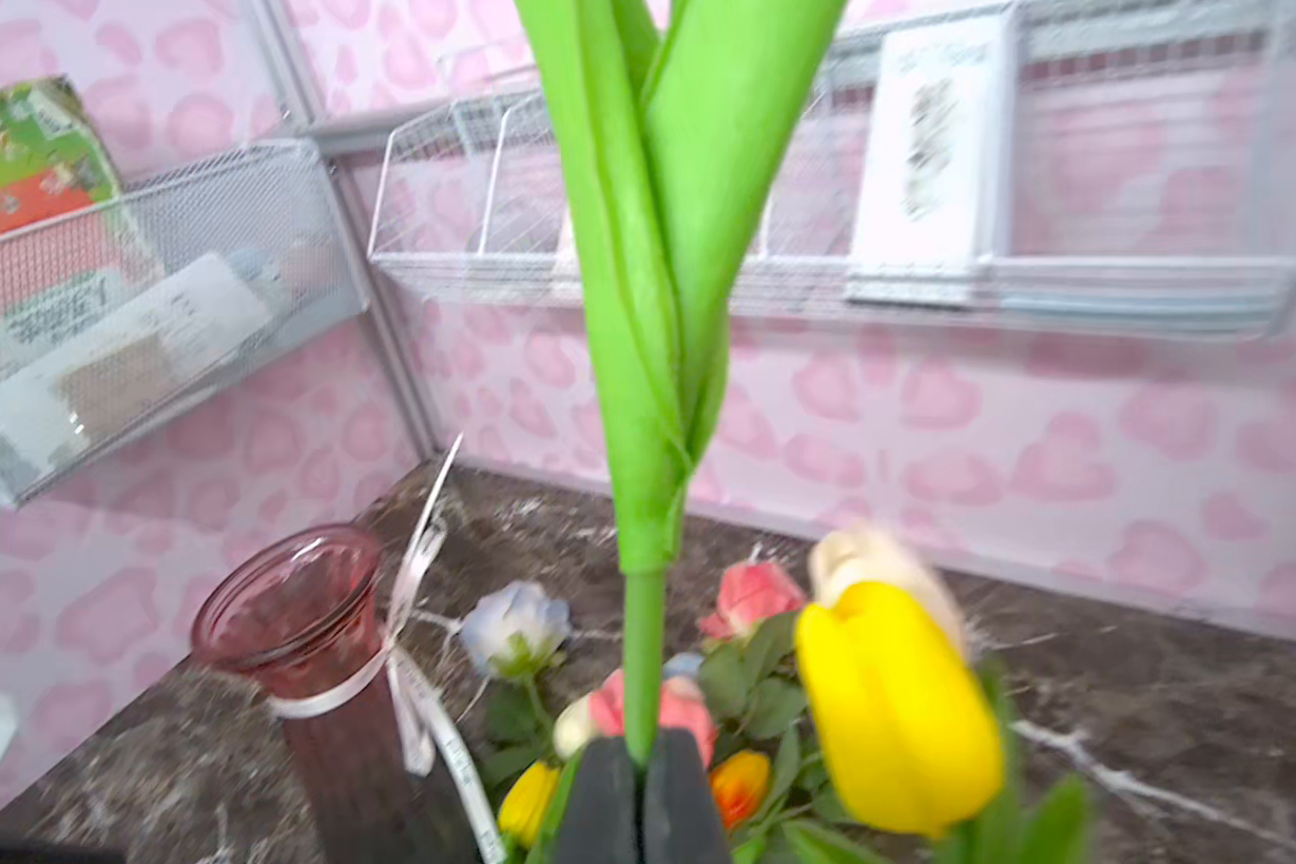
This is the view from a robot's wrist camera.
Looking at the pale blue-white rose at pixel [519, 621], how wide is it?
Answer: 7.0 cm
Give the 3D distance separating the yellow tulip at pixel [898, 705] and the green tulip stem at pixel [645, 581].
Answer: 8.1 cm
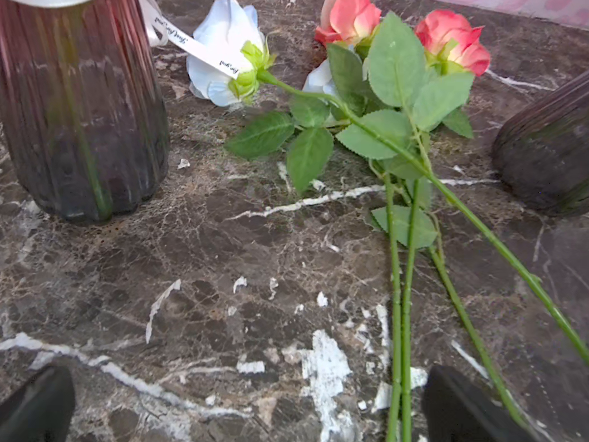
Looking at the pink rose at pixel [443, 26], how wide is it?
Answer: 4.8 cm
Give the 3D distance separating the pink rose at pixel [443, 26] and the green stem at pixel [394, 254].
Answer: 23.1 cm
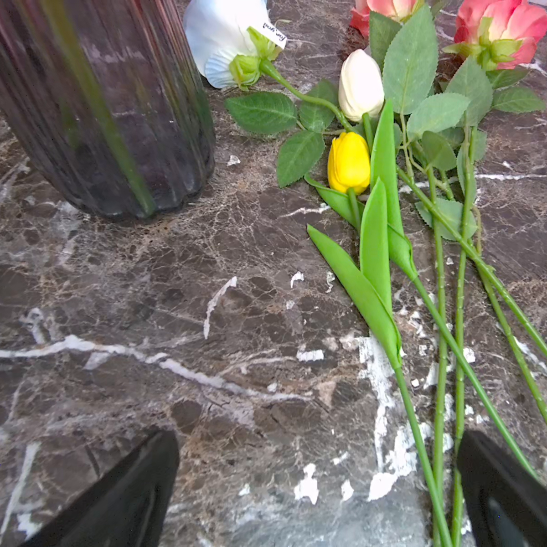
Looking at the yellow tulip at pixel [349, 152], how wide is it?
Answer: 3.2 cm
